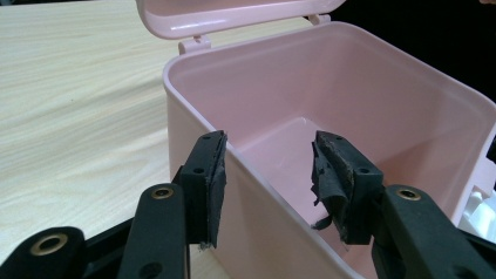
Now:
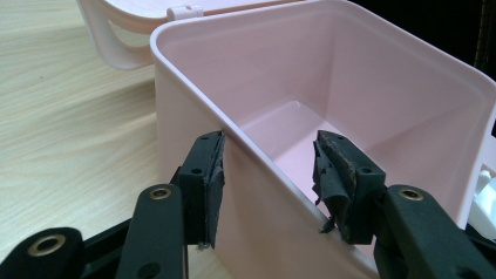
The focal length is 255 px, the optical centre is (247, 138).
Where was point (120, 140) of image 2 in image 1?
[143, 159]
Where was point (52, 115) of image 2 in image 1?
[82, 135]
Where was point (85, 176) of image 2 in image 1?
[111, 194]
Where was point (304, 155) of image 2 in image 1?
hidden
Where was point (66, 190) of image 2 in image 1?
[94, 208]
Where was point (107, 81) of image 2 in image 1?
[131, 102]
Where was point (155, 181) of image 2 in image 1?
hidden
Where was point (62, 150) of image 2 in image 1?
[91, 169]
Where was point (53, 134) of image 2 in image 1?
[83, 153]
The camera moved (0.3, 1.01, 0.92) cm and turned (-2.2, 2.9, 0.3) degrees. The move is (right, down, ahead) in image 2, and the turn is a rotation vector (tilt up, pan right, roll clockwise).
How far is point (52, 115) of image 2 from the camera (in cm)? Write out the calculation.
In image 1: (82, 135)
Lens distortion: small
Without the rotation = (82, 135) rotated by (2.2, -2.9, -0.3) degrees = (63, 126)
Disparity in x = 63 - 52 = 11 px
Pixels from centre = 63 - 247 = -184 px
Depth = (focal length × move right - pixels from centre × move ahead) / disparity = (255 × 0.3 - (-184) × 0.92) / 11 = (76.5 - (-169.28)) / 11 = 245.78 / 11 = 22.3 cm
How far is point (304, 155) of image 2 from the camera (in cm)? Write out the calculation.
In image 1: hidden, so can't triangulate
Depth ≈ 26.8 cm
